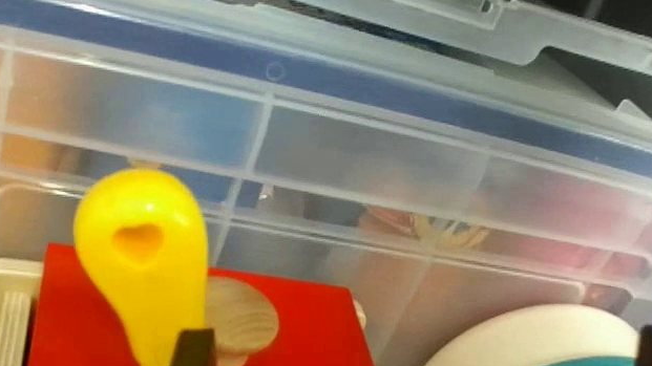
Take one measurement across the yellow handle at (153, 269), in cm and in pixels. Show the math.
Actual span ≈ 2.5 cm
Edges: (104, 296), (206, 241)
Apparent span = √((206 - 104)² + (296 - 241)²) = 116 px
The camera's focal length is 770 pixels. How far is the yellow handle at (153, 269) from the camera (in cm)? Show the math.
Depth = focal length × actual span / apparent span = 770 × 2.5 / 116 = 16.6 cm
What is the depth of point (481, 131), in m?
0.283
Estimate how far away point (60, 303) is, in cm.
22.5
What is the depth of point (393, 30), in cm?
31.6
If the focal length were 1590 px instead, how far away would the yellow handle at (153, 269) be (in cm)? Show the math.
Depth = focal length × actual span / apparent span = 1590 × 2.5 / 116 = 34.3 cm
